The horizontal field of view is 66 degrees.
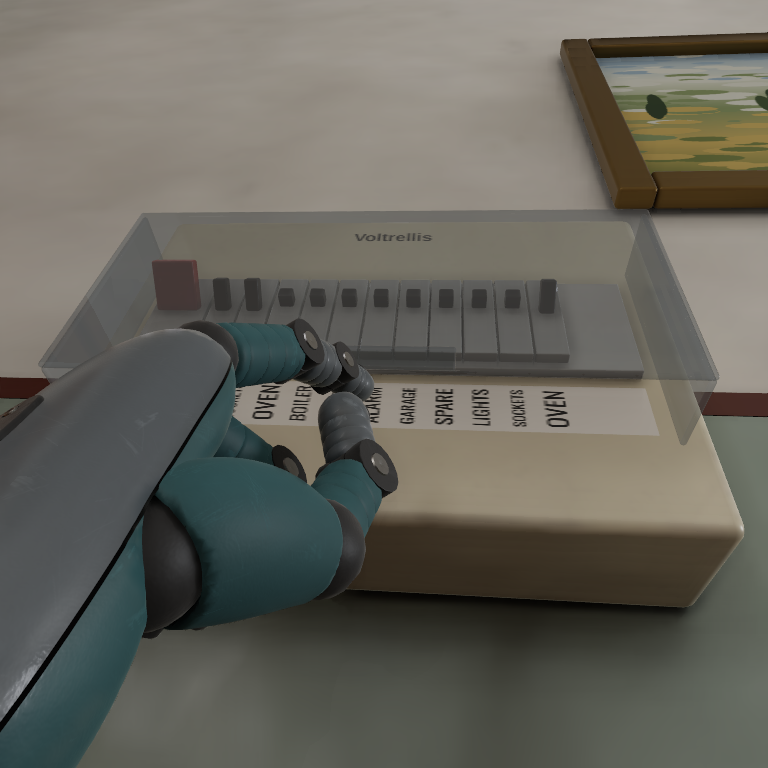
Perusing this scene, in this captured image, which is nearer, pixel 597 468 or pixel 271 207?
pixel 597 468

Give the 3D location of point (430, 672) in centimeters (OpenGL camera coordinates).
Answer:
(2.2, -13.6, -28.0)

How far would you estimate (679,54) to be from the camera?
2.609 feet

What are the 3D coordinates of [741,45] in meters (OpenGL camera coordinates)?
(0.470, 0.445, -0.782)

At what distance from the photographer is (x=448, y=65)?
84.1 cm

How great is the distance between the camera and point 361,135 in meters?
0.697

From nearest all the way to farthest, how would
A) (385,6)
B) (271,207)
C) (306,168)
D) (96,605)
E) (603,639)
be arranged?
(96,605), (603,639), (271,207), (306,168), (385,6)

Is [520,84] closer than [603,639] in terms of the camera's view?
No

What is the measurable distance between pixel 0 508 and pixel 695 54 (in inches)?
38.14

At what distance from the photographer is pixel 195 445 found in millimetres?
108

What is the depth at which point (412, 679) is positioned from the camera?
10.97 inches

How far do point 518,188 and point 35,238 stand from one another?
47.4 centimetres

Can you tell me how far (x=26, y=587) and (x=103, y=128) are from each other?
827 millimetres

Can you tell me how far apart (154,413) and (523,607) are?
24.9 centimetres

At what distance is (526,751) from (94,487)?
0.246 m

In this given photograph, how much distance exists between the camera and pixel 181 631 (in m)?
0.300

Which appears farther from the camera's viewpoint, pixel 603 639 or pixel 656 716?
pixel 603 639

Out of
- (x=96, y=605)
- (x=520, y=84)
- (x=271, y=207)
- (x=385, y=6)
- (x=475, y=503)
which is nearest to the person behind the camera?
(x=96, y=605)

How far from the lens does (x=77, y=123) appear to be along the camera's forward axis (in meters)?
0.769

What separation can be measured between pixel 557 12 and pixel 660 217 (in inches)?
25.27

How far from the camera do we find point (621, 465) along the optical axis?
0.868ft

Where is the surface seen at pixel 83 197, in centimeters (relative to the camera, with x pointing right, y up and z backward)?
(-31.8, 19.7, -62.8)

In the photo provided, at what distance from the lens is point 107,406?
99 mm
